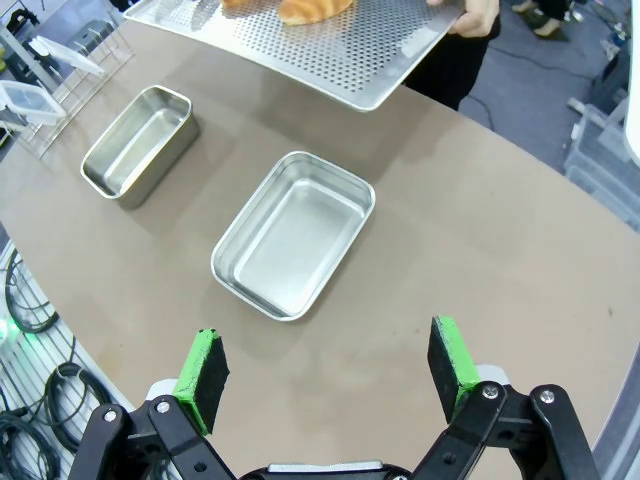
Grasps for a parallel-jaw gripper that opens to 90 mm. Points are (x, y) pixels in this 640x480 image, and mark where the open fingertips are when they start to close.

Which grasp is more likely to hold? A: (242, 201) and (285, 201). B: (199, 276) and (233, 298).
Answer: A

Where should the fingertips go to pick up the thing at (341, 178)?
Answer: [[245, 193], [279, 212]]

